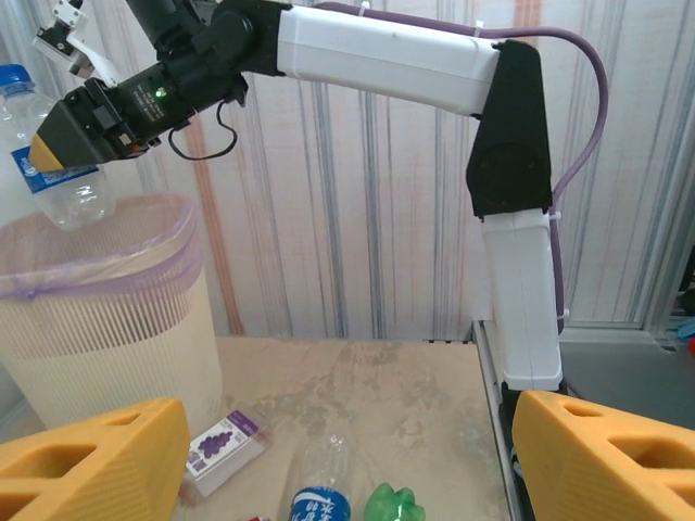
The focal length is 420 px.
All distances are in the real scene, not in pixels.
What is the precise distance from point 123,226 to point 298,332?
1.263ft

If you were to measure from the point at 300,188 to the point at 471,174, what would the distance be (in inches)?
17.04

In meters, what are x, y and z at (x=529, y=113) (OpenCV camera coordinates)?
(0.137, -0.106, 0.310)

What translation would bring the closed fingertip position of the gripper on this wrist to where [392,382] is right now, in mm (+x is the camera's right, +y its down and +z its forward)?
(76, 160, 566)

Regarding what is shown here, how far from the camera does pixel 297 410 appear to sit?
0.622m

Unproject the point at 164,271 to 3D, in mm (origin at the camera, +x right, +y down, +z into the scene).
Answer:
(-196, 15, 463)

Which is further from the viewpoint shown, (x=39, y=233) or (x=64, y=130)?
(x=39, y=233)

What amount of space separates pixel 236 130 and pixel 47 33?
1.147ft

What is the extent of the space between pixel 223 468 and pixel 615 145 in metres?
0.705

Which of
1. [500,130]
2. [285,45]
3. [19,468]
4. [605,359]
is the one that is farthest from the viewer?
[605,359]

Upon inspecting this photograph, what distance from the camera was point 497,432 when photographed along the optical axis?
55.8 cm

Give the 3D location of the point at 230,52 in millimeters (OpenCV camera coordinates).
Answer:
(-94, -171, 351)

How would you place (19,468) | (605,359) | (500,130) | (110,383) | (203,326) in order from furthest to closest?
(605,359)
(203,326)
(110,383)
(500,130)
(19,468)

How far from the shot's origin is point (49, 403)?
0.480 m

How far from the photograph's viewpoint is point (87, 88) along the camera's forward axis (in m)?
0.360

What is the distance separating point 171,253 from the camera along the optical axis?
1.519 feet

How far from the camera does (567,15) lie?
0.567 metres

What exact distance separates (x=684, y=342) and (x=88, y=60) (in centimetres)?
91.0

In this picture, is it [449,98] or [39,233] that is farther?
[39,233]

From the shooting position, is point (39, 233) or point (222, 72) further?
point (39, 233)

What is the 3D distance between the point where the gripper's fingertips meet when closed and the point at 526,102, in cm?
29.2

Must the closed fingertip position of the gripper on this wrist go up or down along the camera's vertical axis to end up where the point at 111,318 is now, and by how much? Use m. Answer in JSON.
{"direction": "down", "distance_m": 0.031}

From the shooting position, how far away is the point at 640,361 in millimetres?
661

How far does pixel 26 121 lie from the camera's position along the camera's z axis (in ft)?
1.308

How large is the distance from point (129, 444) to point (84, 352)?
463 mm

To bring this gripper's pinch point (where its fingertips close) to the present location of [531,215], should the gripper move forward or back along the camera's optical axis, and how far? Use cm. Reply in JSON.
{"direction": "forward", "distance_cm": 25.4}

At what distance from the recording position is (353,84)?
0.352 m
